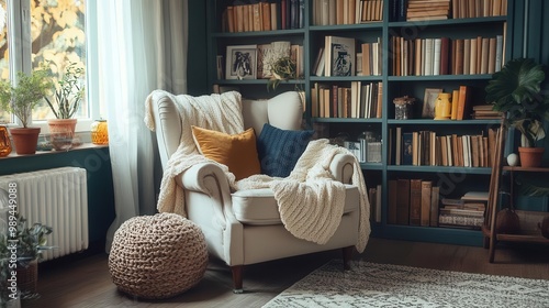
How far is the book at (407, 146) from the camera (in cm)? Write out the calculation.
Edges: (407, 132), (407, 165)
Real size ≈ 21.5 cm
Apparent size = 165 - 132 = 33 px
Focal length ≈ 630 px
Depth = focal length * real size / apparent size = 630 * 21.5 / 33 = 410.5 cm
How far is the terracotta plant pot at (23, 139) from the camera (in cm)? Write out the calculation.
Edges: (9, 132), (40, 132)
Real size ≈ 15.3 cm
Apparent size = 40 - 9 = 31 px
Depth = focal length * real size / apparent size = 630 * 15.3 / 31 = 310.9 cm
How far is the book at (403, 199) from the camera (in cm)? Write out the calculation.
Edges: (403, 179), (402, 224)
Real size ≈ 30.7 cm
Apparent size = sqrt((403 - 402)^2 + (224 - 179)^2) = 45 px
Depth = focal length * real size / apparent size = 630 * 30.7 / 45 = 429.8 cm
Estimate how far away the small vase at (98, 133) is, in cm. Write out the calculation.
Edges: (99, 119), (99, 145)
Real size ≈ 15.4 cm
Apparent size = 145 - 119 = 26 px
Depth = focal length * real size / apparent size = 630 * 15.4 / 26 = 373.2 cm
